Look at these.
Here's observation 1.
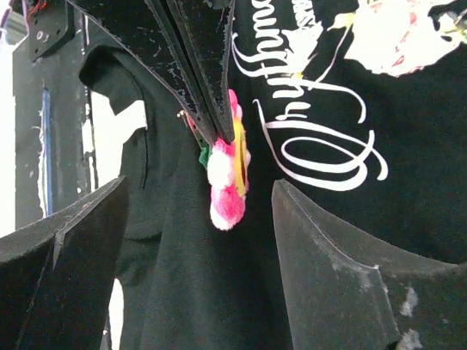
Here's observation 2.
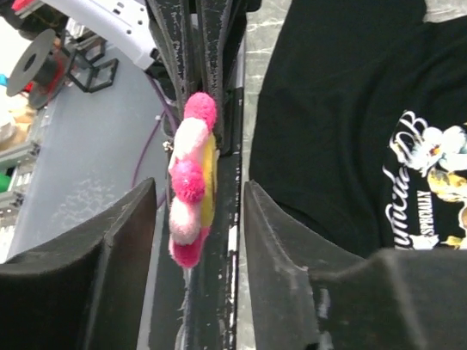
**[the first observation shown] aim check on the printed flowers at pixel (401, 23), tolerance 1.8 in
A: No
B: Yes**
A

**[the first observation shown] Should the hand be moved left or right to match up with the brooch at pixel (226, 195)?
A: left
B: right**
B

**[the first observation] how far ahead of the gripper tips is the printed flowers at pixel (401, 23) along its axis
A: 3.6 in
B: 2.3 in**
A

